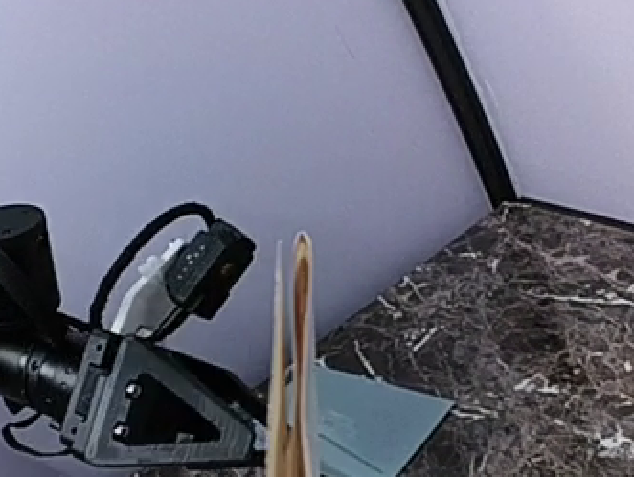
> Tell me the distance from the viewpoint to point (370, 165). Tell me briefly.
The estimated depth of point (370, 165) from the camera is 828 millimetres.
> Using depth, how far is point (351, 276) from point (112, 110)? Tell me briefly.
The real-world distance between point (351, 276) and point (112, 110) is approximately 362 millimetres.
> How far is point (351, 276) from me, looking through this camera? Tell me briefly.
Along the camera's viewing axis, point (351, 276) is 840 millimetres out.
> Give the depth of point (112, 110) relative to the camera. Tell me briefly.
Point (112, 110) sits 684 millimetres from the camera.
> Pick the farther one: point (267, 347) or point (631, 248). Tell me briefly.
As for point (267, 347) and point (631, 248), the farther away is point (267, 347).
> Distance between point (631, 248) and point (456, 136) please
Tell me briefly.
The estimated distance from point (456, 136) to point (631, 248) is 308 millimetres.
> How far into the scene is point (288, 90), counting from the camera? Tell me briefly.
The distance from the camera to point (288, 90) is 767 millimetres.
